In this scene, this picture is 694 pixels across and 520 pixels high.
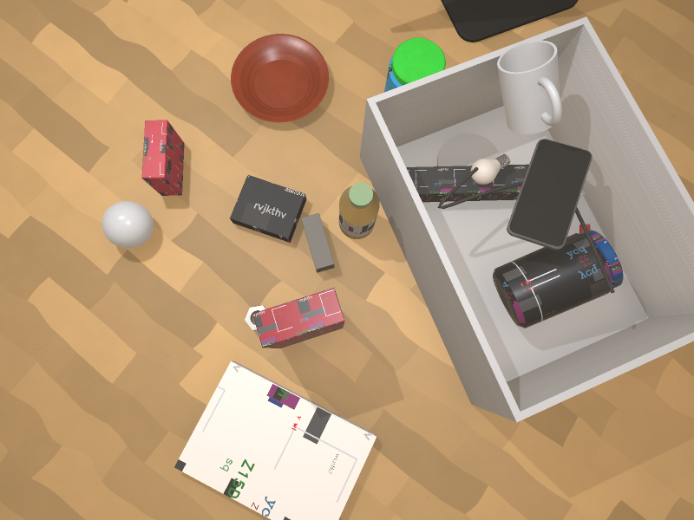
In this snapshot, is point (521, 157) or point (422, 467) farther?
point (521, 157)

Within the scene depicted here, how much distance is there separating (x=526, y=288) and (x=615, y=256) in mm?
115

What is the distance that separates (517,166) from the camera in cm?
68.0

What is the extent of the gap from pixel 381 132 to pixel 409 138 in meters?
0.170

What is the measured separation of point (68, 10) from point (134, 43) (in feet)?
0.412

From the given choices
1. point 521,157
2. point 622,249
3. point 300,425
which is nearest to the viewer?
point 300,425

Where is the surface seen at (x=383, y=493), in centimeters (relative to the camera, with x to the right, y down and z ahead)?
(4.9, 31.6, 63.5)

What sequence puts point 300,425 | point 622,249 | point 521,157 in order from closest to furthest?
1. point 300,425
2. point 622,249
3. point 521,157

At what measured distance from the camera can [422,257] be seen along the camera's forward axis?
59.8 cm

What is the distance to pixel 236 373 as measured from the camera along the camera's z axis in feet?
2.099

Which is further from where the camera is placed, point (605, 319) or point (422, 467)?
point (605, 319)

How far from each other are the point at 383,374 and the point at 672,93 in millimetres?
650

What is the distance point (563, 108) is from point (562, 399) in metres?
0.422

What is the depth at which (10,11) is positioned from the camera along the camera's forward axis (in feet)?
2.496

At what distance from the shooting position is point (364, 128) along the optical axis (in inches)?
24.58

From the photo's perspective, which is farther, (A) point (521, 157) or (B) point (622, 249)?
(A) point (521, 157)

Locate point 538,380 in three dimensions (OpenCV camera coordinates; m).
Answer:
(0.244, 0.153, 0.597)

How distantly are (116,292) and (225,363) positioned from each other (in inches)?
7.51

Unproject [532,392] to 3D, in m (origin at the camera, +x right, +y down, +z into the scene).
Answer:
(0.218, 0.156, 0.552)

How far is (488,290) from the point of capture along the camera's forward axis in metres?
0.687

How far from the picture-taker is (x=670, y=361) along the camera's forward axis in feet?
2.219

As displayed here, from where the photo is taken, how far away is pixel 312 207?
70.9 centimetres

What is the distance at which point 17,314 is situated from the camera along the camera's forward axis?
670 mm
